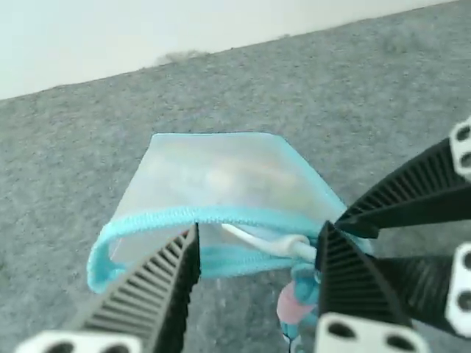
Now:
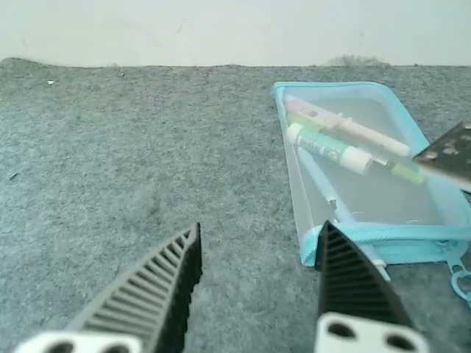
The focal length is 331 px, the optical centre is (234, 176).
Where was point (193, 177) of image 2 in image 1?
[38, 216]
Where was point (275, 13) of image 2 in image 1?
[82, 27]
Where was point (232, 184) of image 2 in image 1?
[81, 210]
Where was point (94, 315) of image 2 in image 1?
on the gripper
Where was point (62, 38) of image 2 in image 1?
out of view
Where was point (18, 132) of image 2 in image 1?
out of view
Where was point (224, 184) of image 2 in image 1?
[73, 212]
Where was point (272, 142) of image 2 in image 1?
[115, 155]
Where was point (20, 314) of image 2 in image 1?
out of view
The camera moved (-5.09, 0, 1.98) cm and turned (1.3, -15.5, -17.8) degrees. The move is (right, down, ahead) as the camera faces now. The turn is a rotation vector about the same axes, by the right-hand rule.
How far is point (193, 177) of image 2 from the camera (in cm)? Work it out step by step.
Same point in image 1: (38, 216)
Lens distortion: small
With the camera's turn undone = (38, 216) rotated by (-1.3, 15.5, 17.8) degrees = (140, 176)
Parallax in x = 140 - 193 = -53 px
Pixels from centre = 140 - 234 = -94 px
Depth = (focal length × move right - pixels from centre × move ahead) / parallax = (331 × (-5.09) - (-94) × 1.98) / (-53) = (-1684.79 - (-186.12)) / (-53) = -1498.67 / (-53) = 28.3 cm
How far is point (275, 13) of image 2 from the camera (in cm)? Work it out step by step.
Same point in image 1: (82, 27)
Lens distortion: small
With the camera's turn undone = (82, 27) rotated by (-1.3, 15.5, 17.8) degrees = (227, 22)
Parallax in x = 227 - 275 = -48 px
Pixels from centre = 227 - 234 = -7 px
Depth = (focal length × move right - pixels from centre × move ahead) / parallax = (331 × (-5.09) - (-7) × 1.98) / (-48) = (-1684.79 - (-13.86)) / (-48) = -1670.93 / (-48) = 34.8 cm
